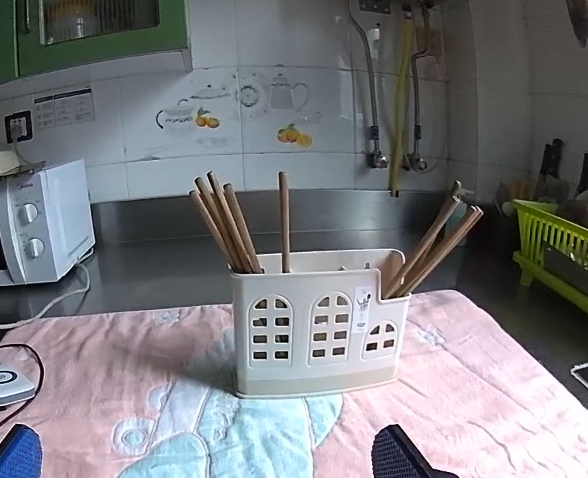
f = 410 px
* **depth at the point at (317,461) (m):** 0.33
* **depth at the point at (533,395) (m):** 0.42
* **depth at the point at (493,469) (m):** 0.32
* **depth at the point at (192,477) (m):** 0.30
* **depth at the point at (43,23) (m):** 0.68
* **depth at the point at (229,209) (m):** 0.36
* **measured distance the point at (235,107) to the point at (317,461) (m):** 0.98
* **the point at (235,107) camera distance (m):** 1.11
